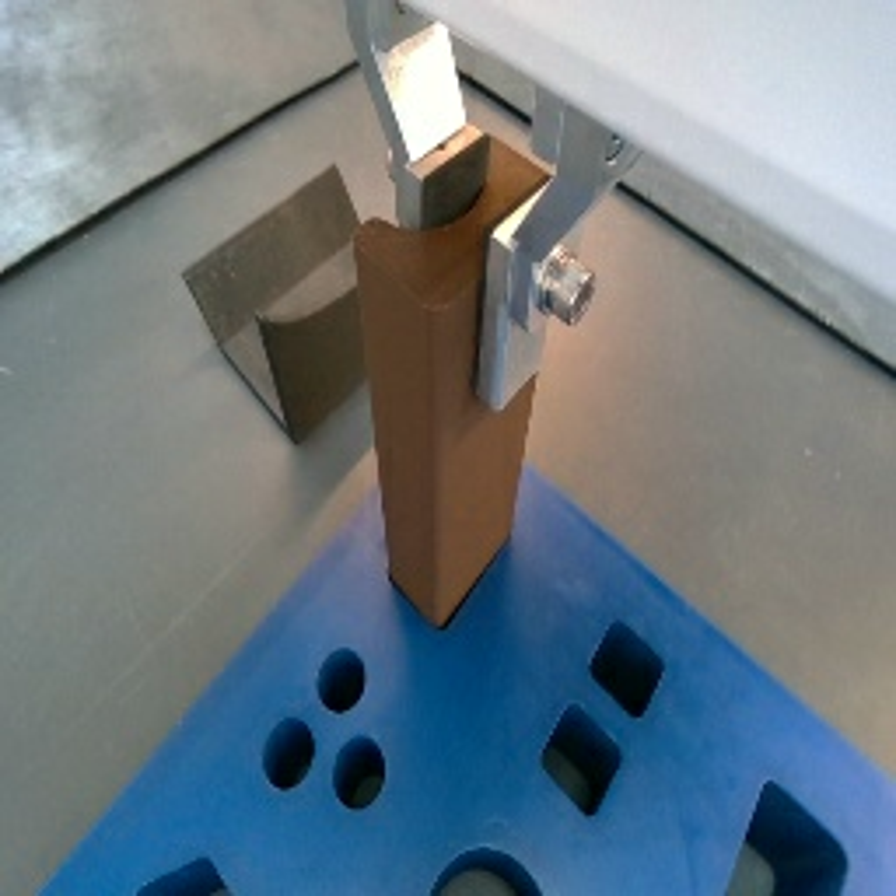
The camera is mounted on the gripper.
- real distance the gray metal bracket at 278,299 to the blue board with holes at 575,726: 265 mm
